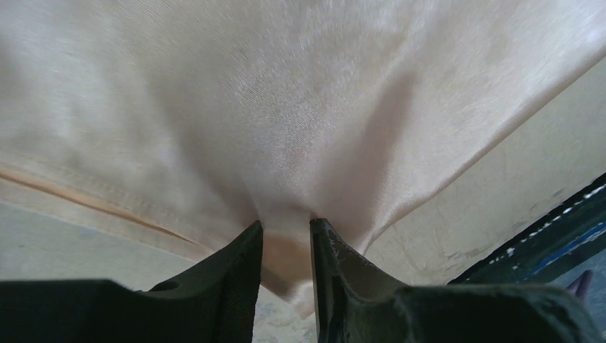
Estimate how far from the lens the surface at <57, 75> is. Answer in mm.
95 mm
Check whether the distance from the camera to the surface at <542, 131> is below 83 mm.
no
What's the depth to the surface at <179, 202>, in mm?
136 mm
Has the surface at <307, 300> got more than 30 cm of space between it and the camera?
no
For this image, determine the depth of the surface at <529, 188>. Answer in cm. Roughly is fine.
21 cm
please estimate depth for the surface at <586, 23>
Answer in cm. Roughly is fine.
13 cm
